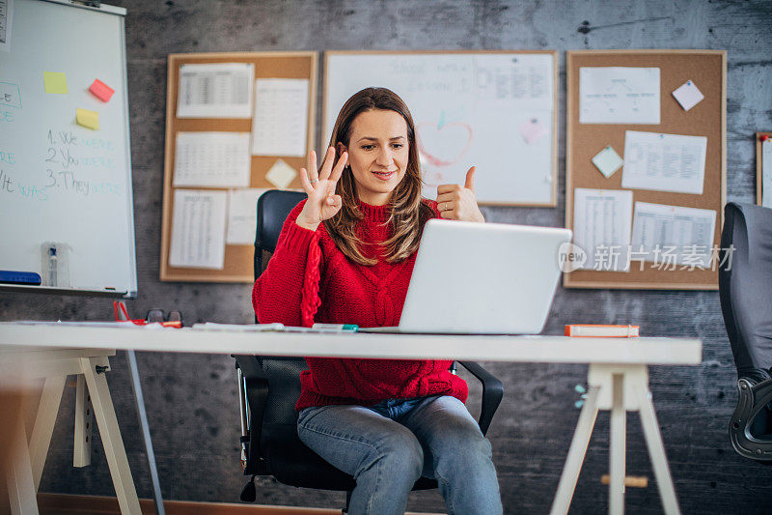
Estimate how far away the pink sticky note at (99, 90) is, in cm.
202.3
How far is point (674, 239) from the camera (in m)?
2.209
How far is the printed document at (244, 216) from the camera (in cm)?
230.5
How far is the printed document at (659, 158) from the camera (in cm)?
222.5
